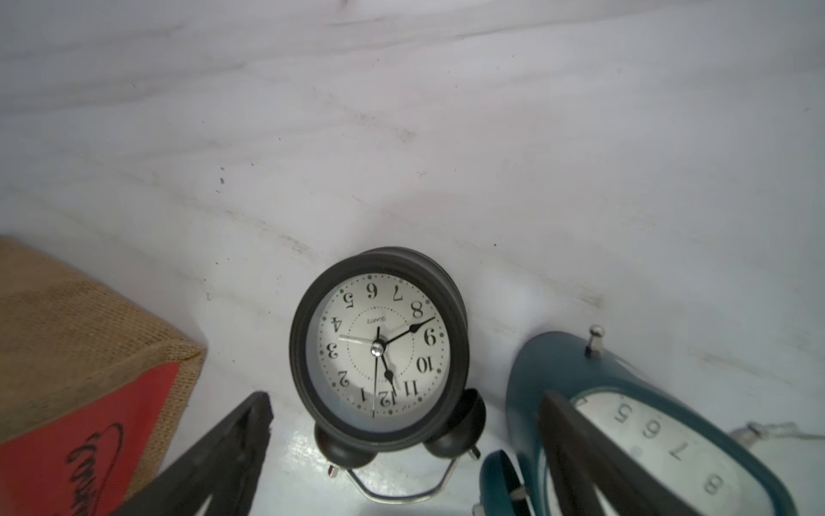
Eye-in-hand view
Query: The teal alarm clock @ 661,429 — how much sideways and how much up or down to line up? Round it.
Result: 4 inches right; 1 inch down
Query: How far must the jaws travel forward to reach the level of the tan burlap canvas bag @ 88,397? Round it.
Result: About 1 inch
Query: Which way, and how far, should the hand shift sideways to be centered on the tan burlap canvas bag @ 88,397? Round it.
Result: 6 inches left
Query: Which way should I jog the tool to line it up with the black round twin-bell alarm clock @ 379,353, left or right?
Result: Left
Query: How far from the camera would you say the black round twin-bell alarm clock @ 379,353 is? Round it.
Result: About 5 inches
